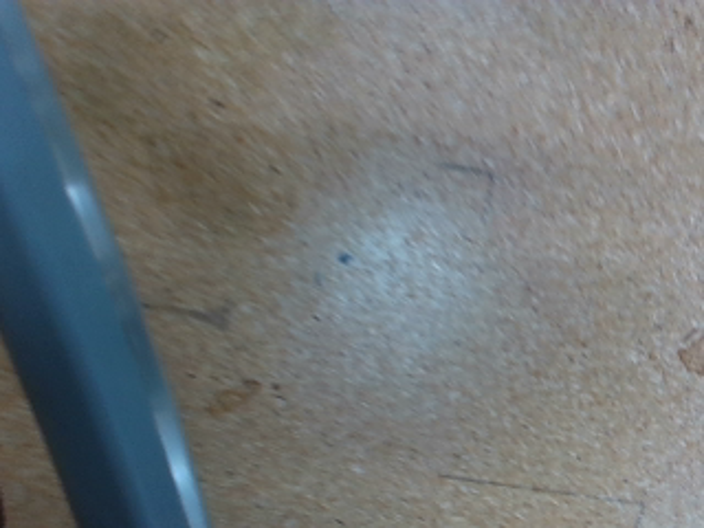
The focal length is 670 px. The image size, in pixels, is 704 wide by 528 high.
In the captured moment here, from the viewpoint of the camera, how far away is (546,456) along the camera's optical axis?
22.9 centimetres

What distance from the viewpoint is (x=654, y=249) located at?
0.207 m

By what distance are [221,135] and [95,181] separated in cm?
3.9

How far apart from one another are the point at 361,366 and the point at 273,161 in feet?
0.234

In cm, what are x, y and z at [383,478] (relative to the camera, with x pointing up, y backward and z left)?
(-7.4, -23.1, -0.7)

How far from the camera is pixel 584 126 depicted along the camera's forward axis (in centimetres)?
19.6

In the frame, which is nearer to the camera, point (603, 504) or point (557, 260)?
point (557, 260)

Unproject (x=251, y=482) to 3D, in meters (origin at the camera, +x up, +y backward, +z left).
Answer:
(-0.075, -0.230, 0.038)

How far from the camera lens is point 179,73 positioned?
0.190 meters

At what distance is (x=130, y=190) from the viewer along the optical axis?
0.199m

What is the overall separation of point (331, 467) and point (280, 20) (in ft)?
0.470

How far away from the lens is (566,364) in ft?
0.716

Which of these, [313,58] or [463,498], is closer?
[313,58]

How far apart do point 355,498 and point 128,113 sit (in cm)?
14.5

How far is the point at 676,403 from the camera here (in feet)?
0.733

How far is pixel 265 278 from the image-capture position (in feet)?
0.683

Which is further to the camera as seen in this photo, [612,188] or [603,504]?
[603,504]

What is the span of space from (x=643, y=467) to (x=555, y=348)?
0.056 meters

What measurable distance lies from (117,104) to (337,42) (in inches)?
2.55

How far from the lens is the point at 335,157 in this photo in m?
0.197

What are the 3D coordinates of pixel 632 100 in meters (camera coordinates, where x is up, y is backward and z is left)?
(0.047, -0.194, -0.077)
